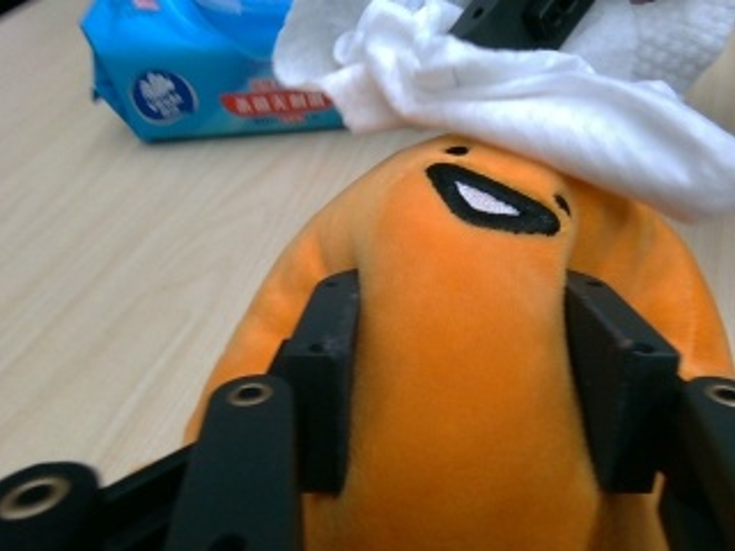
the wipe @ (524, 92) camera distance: 0.116 meters
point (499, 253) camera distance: 0.090 meters
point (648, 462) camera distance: 0.072 meters
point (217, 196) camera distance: 0.263 meters
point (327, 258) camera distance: 0.125 meters
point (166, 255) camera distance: 0.242 meters
